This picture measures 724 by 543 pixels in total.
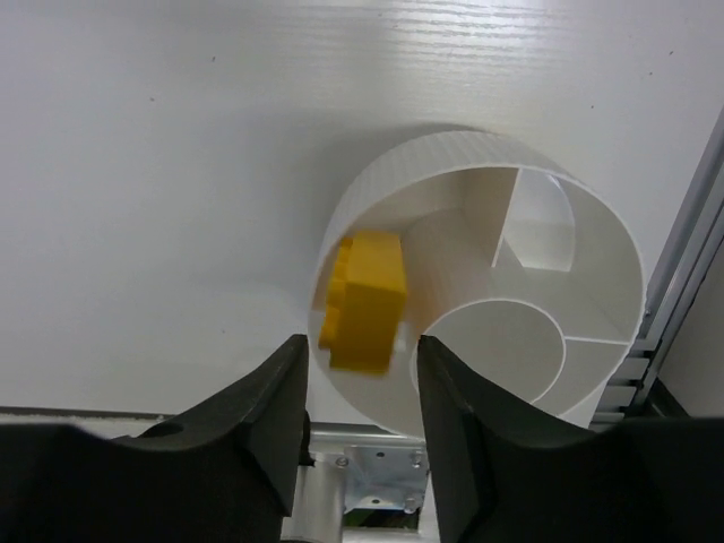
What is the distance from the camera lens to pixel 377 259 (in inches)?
6.10

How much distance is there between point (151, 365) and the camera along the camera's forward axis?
1.078 feet

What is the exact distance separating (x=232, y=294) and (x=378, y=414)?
0.133m

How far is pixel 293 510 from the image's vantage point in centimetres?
31.0

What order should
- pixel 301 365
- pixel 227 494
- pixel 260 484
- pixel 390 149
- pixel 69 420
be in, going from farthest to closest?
pixel 69 420 > pixel 390 149 > pixel 301 365 > pixel 260 484 > pixel 227 494

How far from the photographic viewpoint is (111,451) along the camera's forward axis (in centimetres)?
4.1

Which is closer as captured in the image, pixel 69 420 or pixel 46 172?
pixel 46 172

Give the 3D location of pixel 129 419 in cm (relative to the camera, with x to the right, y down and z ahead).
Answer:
(-19.3, 11.4, 35.5)

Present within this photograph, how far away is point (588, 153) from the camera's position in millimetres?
255

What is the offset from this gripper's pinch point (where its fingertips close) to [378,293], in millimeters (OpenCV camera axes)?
(5, -17, -20)

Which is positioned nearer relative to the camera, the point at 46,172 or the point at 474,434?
the point at 474,434

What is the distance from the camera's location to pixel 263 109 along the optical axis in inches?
9.54

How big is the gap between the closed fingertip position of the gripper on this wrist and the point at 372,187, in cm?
7.2

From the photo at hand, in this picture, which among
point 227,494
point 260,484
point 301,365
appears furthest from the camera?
point 301,365

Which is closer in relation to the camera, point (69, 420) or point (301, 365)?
point (301, 365)

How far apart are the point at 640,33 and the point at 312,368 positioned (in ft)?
0.935

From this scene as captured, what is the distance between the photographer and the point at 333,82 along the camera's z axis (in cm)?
23.6

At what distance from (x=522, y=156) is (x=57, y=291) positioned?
30.3 cm

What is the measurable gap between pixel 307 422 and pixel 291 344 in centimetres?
22.1

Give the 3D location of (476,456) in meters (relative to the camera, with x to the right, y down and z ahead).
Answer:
(0.018, 0.031, 0.076)

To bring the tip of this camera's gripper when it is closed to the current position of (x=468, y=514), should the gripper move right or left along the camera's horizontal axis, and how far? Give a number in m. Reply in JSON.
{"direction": "right", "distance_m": 0.021}

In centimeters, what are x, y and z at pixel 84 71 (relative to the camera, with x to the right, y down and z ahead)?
(-15.1, -10.9, 23.3)

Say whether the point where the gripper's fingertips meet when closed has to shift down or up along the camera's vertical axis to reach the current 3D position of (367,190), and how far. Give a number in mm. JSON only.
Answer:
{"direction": "up", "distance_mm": 59}

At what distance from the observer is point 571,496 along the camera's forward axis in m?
0.049

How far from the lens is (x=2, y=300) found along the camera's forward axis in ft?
0.986

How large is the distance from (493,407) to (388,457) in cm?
30.0

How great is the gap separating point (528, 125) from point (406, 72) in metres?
0.074
